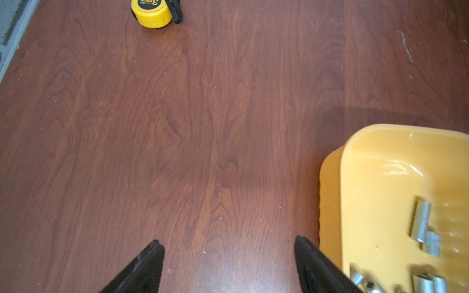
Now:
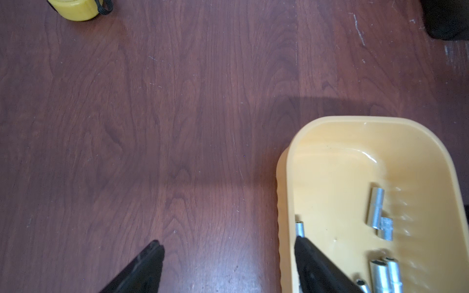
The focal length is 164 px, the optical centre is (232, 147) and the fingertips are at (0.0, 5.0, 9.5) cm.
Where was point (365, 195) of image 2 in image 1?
[409, 207]
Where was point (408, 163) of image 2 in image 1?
[460, 179]
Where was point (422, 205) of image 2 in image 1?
out of view
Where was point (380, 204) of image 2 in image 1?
[427, 218]
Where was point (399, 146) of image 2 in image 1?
[451, 160]
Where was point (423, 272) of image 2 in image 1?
out of view
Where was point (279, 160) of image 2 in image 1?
[323, 164]
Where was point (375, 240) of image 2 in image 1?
[419, 254]
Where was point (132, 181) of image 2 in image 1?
[186, 167]
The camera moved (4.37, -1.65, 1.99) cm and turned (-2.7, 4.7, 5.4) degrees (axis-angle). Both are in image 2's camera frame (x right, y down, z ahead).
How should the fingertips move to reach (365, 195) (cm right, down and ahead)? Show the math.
Same point in image 1: (409, 207)
Lens distortion: small
With the camera's turn undone = (409, 207) rotated by (2.7, -4.7, -5.4) degrees = (384, 179)
Disparity in x = 384 - 365 = 19 px
Pixels from centre = 384 - 232 = 152 px
Depth = (focal length * move right - pixels from centre * move ahead) / disparity = (164 * 4.37 - 152 * 1.99) / 19 = (716.68 - 302.48) / 19 = 414.2 / 19 = 21.8 cm
Right of the camera: about 17.7 cm
Down from the camera: about 5.9 cm
Offset = (right, down, depth) - fingertips = (17.7, 5.9, 21.8) - (0.0, 5.0, 9.5) = (17.7, 0.9, 12.3) cm
Would the fingertips close on that exact spot? no
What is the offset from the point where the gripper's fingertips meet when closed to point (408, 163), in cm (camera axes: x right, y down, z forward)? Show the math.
Same point in image 1: (460, 179)
Lens distortion: small
With the camera's turn undone = (460, 179) rotated by (2.7, -4.7, -5.4) degrees = (425, 150)
Disparity in x = 425 - 408 = 17 px
Pixels from centre = 425 - 232 = 193 px
Depth = (focal length * move right - pixels from centre * move ahead) / disparity = (164 * 4.37 - 193 * 1.99) / 17 = (716.68 - 384.07) / 17 = 332.61 / 17 = 19.6 cm
Right of the camera: about 21.2 cm
Down from the camera: about 1.7 cm
Offset = (right, down, depth) - fingertips = (21.2, 1.7, 19.6) - (0.0, 5.0, 9.5) = (21.2, -3.3, 10.1) cm
Would the fingertips close on that exact spot? no
